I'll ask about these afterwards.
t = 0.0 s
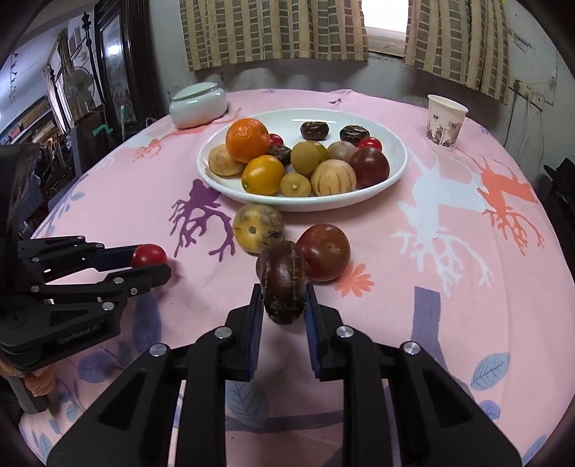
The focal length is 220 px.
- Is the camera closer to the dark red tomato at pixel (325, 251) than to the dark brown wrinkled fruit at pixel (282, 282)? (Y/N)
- N
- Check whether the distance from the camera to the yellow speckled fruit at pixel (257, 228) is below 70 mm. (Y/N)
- N
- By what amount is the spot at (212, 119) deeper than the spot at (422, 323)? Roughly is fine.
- 298 mm
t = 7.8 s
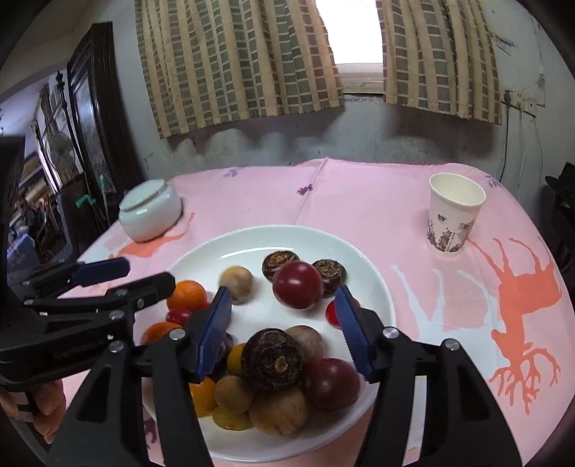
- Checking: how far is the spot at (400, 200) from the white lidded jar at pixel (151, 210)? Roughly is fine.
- 423 mm
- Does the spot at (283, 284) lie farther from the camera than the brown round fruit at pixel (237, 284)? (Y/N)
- N
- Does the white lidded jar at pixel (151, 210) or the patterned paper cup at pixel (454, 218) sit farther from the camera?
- the white lidded jar
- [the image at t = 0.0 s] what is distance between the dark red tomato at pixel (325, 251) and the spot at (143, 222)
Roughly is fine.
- 209 mm
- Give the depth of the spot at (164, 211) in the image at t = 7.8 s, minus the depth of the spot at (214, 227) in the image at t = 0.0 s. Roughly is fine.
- 162 mm
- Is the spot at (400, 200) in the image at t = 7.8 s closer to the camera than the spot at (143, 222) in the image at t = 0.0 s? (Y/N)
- N
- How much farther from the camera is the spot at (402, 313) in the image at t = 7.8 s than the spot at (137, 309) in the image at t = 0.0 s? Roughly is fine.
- 30 mm
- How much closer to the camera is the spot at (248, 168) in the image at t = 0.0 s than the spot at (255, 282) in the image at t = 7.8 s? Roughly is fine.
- 48 mm
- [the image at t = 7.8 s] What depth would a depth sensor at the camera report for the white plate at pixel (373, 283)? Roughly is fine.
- 187 mm
